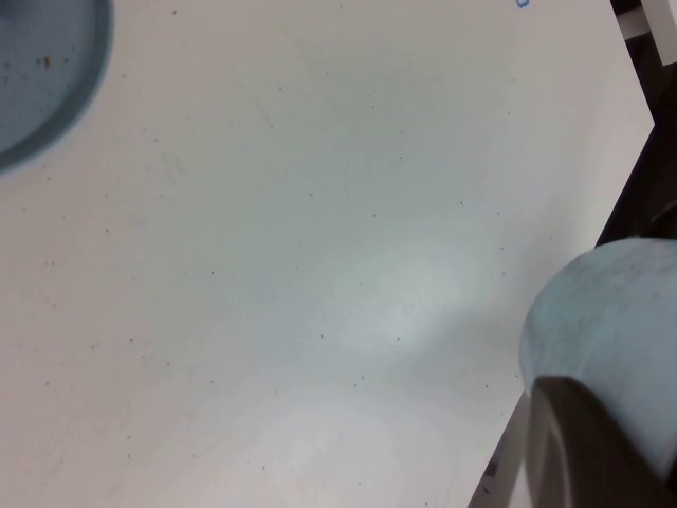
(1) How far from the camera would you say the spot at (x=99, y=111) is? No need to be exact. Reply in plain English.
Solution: It's roughly 337 mm from the lens.
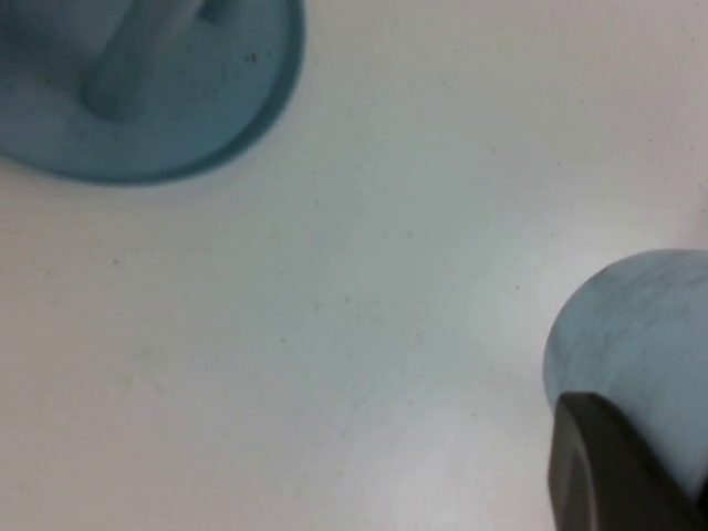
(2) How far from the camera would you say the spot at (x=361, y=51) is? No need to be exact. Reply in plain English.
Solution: It's roughly 404 mm from the lens.
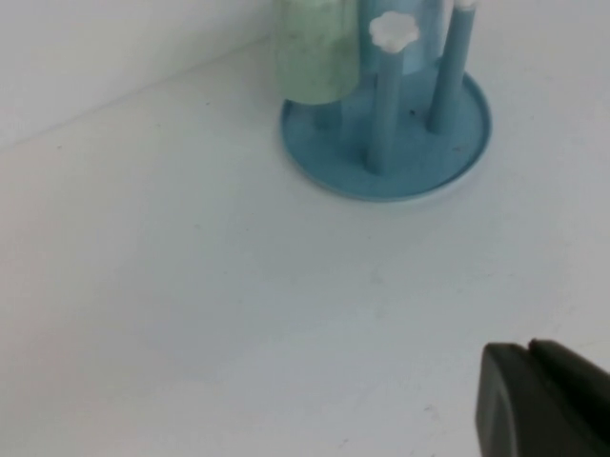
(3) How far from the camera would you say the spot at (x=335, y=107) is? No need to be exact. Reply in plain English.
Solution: It's roughly 533 mm from the lens.
